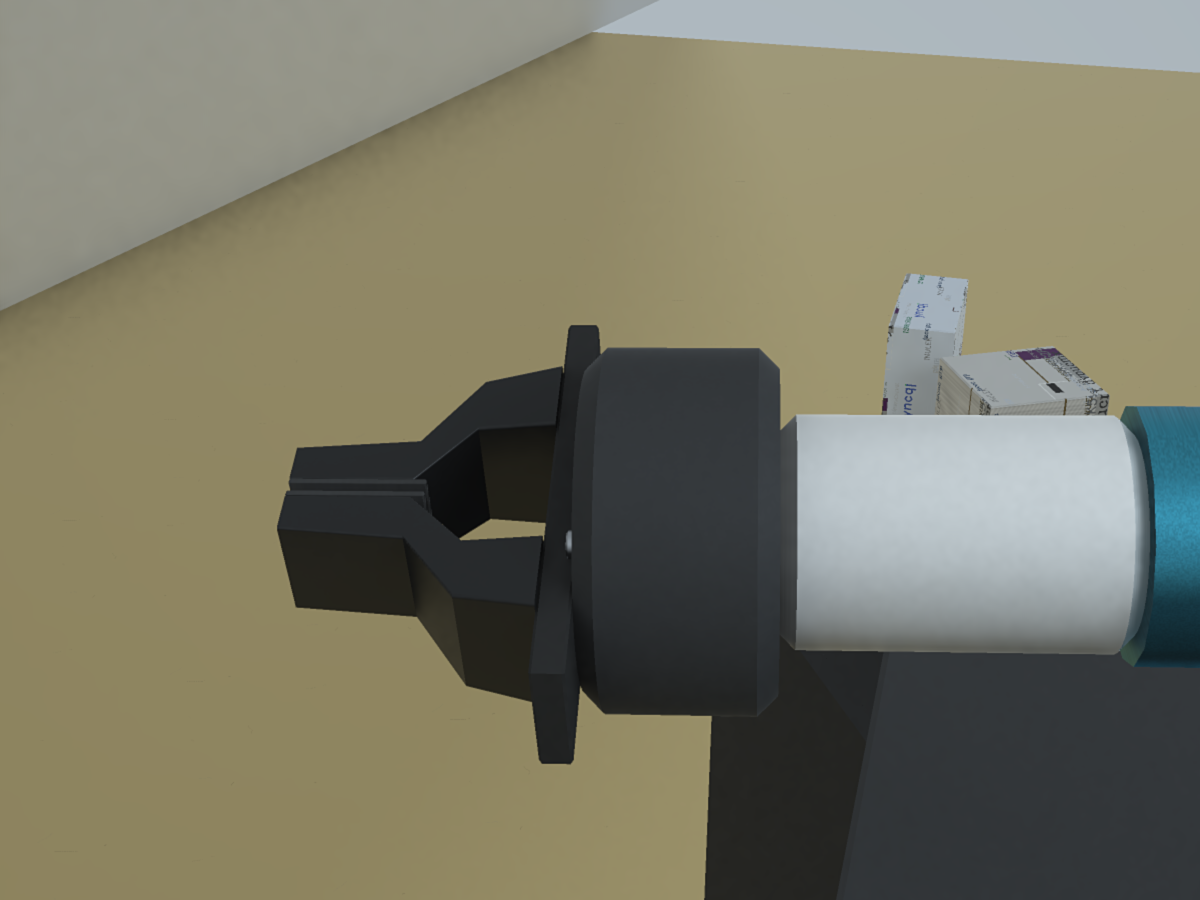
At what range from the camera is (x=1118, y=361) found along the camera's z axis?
2.995 metres

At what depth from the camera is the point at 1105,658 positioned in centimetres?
59.7

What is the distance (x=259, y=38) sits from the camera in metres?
3.592

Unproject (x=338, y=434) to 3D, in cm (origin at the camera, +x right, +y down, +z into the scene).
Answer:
(-37.3, -2.2, 274.8)

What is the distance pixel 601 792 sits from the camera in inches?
78.89

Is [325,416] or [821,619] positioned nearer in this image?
[821,619]

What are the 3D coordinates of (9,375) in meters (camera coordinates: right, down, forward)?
(-0.894, -0.113, 2.920)

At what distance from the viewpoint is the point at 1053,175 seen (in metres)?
3.796

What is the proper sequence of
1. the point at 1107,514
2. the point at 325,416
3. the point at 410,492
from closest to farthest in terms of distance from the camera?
the point at 1107,514, the point at 410,492, the point at 325,416

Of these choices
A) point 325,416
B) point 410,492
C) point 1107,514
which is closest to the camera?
point 1107,514

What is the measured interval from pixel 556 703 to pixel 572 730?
11 millimetres

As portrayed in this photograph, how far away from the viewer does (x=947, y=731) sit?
0.562 metres

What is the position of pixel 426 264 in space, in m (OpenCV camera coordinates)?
(-0.301, -0.322, 3.344)

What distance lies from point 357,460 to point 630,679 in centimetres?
6.7

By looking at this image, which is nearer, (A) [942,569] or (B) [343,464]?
(A) [942,569]

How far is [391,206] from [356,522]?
3.318 m

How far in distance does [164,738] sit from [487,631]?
1833 mm

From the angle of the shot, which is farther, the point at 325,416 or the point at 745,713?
the point at 325,416

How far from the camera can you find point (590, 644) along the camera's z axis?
325 mm

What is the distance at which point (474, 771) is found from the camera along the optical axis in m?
2.035

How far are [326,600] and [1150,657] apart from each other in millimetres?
147

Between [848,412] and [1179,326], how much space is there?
2.172ft

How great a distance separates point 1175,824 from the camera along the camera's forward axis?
1.718 ft
